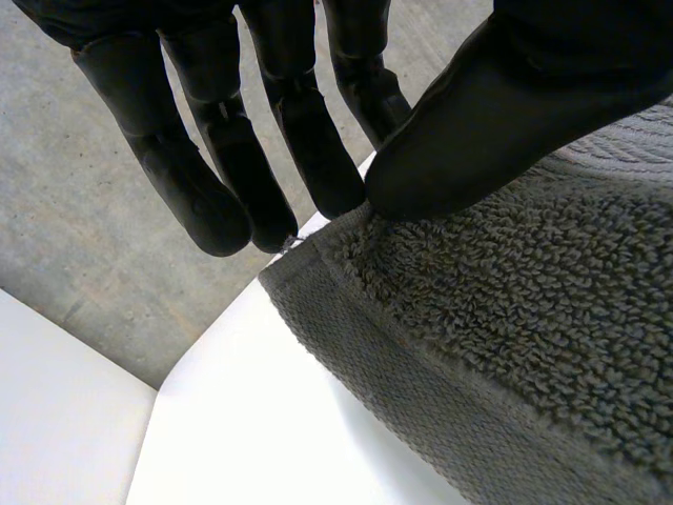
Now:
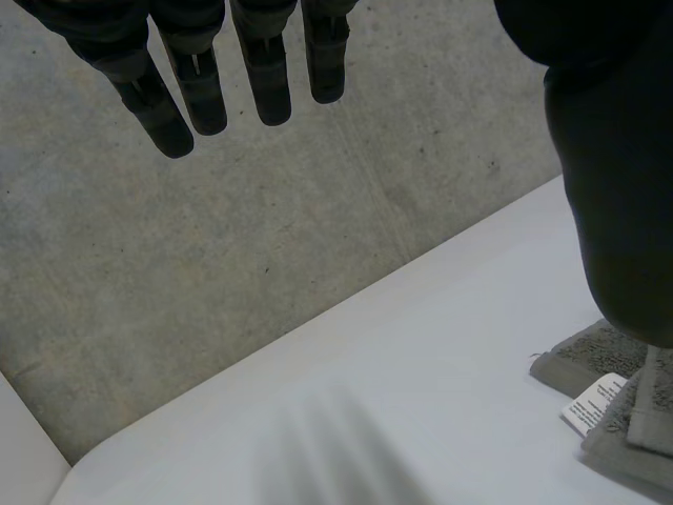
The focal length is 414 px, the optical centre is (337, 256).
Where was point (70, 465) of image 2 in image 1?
[157, 390]
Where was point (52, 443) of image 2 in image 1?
[129, 373]
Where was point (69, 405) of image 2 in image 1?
[131, 334]
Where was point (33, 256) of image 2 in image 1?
[22, 187]
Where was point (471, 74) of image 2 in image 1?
out of view
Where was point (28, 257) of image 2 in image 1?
[18, 189]
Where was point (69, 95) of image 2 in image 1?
out of view
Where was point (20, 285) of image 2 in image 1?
[24, 224]
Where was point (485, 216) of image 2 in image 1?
out of view
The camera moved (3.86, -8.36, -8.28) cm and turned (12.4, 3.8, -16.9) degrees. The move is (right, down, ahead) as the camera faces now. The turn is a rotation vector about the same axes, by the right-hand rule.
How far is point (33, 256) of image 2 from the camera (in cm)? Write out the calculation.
In image 1: (22, 187)
Lens distortion: small
Corrected for the turn = (22, 187) rotated by (-12.4, -3.8, 16.9) degrees = (11, 181)
Shift in y = 181 - 256 = -75 px
Pixels from centre = 181 - 256 = -75 px
Depth = (focal length * move down - pixels from centre * move ahead) / shift = (414 * (-8.36) - (-75) * (-8.28)) / (-75) = (-3461.04 - 621) / (-75) = -4082.04 / (-75) = 54.4 cm
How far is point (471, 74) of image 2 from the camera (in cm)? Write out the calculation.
In image 1: out of view, so can't triangulate
Depth ~ 68.1 cm
